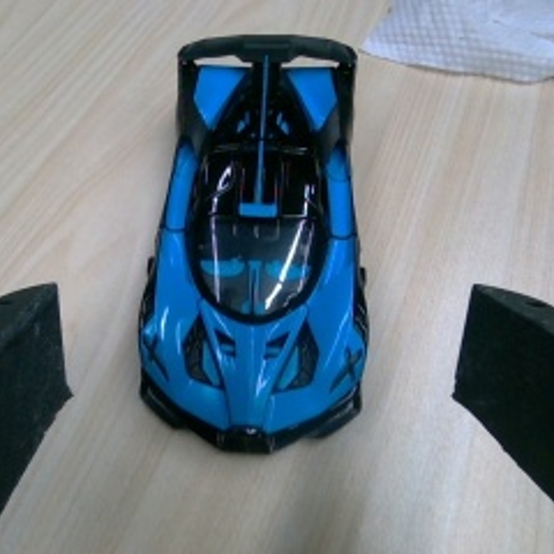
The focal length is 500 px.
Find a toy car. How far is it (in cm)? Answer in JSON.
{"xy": [252, 312], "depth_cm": 14.6}
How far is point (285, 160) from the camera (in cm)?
16.7
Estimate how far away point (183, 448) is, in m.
0.15
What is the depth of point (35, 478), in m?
0.15
